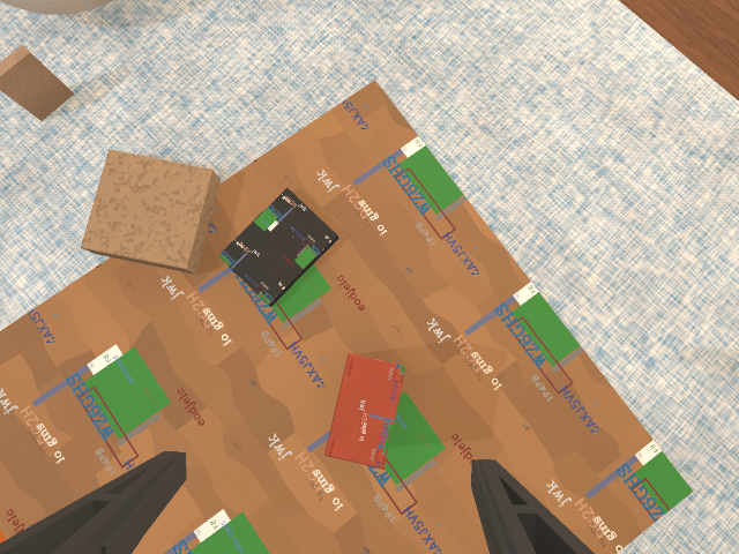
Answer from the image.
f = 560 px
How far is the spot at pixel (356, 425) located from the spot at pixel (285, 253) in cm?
15.7

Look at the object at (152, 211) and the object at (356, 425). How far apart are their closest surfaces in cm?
14.1

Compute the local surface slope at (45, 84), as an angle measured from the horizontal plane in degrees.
90

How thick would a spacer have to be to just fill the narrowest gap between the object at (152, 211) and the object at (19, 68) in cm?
7.5

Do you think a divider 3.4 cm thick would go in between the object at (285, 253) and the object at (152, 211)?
No

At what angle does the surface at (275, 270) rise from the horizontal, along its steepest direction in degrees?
0

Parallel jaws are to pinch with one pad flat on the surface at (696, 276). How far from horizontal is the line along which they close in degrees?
90

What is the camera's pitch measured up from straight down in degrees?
9

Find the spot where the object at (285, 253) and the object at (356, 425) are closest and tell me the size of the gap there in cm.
7.3

